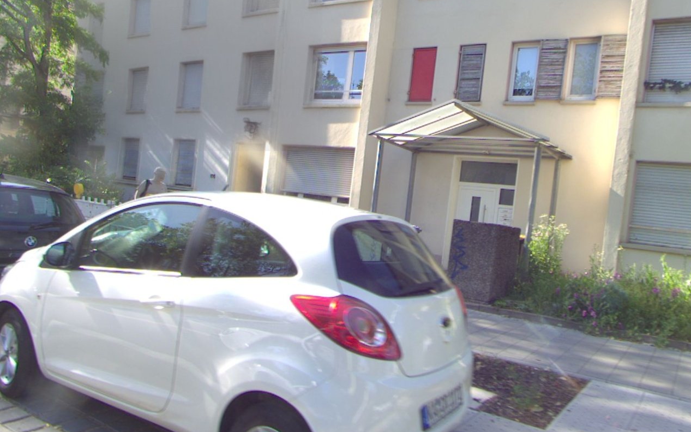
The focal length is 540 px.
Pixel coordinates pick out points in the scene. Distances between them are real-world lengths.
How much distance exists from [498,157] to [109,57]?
1734 cm

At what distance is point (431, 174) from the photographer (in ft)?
46.1

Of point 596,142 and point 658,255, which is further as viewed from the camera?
point 596,142

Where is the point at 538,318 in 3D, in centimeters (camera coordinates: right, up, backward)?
(299, -152, -811)

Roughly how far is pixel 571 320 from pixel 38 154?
20.1 m

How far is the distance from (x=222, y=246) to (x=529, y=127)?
36.5ft

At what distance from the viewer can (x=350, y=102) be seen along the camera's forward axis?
15.1 meters

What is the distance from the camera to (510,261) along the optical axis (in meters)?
9.43

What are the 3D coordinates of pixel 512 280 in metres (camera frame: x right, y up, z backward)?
(3.05, -1.12, -9.62)

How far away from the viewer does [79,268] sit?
11.3 ft

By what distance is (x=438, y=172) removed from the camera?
13929 mm

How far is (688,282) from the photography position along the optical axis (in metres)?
8.19

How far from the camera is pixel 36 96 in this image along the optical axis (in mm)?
21108

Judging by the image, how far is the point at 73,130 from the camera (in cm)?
2135

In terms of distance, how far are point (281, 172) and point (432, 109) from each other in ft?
19.3

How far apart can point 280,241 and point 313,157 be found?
1306 centimetres

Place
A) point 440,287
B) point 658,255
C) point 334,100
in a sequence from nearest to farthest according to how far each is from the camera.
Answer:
1. point 440,287
2. point 658,255
3. point 334,100

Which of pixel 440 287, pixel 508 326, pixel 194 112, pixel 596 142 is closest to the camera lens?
pixel 440 287

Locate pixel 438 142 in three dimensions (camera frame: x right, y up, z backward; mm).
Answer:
(2460, 1861, -13991)

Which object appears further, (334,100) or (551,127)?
(334,100)

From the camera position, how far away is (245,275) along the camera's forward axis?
3141 mm

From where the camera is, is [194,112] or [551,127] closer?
[551,127]

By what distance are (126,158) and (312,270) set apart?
845 inches
